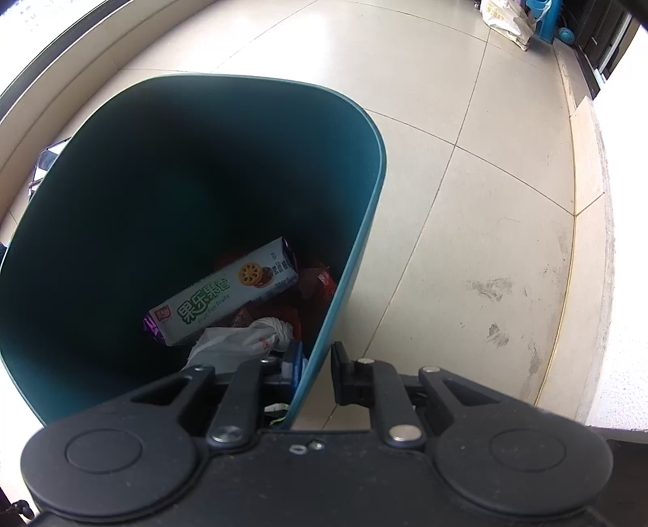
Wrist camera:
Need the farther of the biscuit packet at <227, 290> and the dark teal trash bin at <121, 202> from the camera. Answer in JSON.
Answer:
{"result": "biscuit packet"}
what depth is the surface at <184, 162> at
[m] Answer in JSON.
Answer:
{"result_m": 0.232}
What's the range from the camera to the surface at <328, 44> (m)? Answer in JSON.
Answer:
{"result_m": 0.604}
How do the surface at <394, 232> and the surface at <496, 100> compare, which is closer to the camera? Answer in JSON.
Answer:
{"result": "surface at <394, 232>"}
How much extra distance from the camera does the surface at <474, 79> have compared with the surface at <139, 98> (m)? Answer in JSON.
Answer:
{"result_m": 0.403}
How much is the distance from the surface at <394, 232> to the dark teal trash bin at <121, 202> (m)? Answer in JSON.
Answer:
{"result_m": 0.353}
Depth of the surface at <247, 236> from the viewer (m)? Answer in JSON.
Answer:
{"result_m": 0.343}
